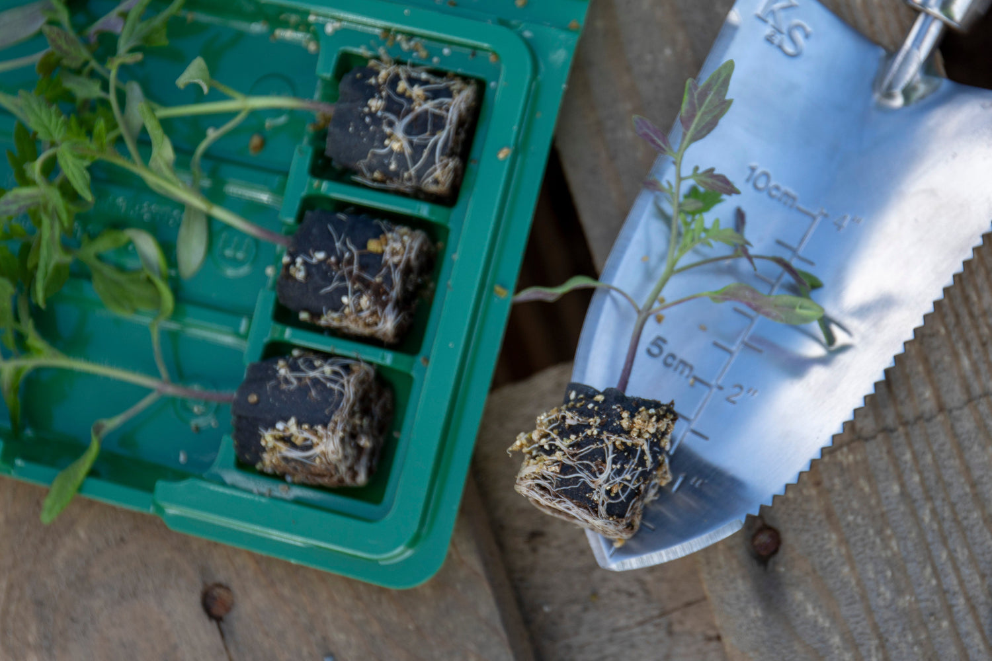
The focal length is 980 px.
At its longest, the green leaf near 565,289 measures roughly 1 in.
